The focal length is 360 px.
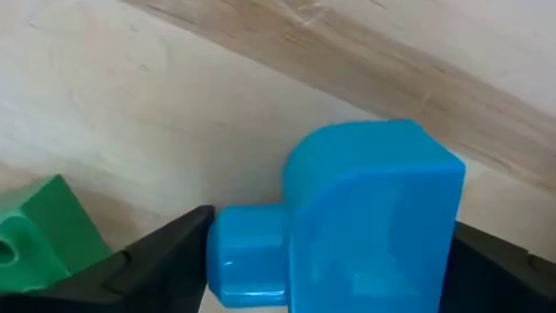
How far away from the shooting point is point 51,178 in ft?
0.338

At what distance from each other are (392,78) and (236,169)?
2.01 inches

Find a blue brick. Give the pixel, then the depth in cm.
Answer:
(371, 248), 7.9 cm

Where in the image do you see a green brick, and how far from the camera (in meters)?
[0,240], 0.088 meters

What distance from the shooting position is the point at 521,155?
110 millimetres

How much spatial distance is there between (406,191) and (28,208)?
9.0 cm

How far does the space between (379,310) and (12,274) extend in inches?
3.64

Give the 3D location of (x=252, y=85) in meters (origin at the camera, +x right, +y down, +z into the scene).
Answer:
(-0.007, -0.019, 0.098)

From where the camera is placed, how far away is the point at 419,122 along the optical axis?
0.341 ft

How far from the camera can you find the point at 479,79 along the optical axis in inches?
3.91

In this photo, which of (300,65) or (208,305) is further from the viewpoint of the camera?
(208,305)

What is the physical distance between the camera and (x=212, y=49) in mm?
94

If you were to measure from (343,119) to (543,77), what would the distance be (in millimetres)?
57

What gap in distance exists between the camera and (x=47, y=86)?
9.6 centimetres

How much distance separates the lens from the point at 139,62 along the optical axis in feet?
0.310

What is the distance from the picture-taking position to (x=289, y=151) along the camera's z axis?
10.6 cm

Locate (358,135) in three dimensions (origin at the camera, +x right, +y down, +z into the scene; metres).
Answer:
(0.021, -0.005, 0.093)
